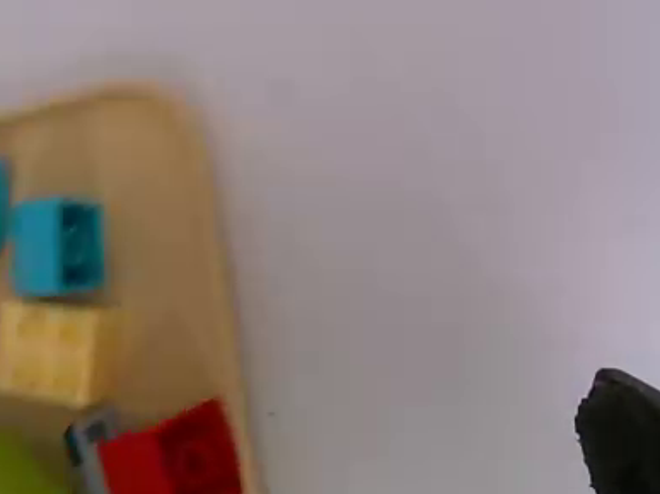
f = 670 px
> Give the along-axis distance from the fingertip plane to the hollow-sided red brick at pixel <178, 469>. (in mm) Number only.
71
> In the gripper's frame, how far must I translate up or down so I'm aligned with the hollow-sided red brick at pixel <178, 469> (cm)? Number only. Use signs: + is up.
-9.9
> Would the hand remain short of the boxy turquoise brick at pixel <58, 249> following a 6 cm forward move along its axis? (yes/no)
Yes.
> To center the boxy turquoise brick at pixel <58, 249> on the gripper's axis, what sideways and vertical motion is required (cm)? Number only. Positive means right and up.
(-6.6, -5.0)
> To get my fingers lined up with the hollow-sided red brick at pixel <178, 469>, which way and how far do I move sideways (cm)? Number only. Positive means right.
-2.4
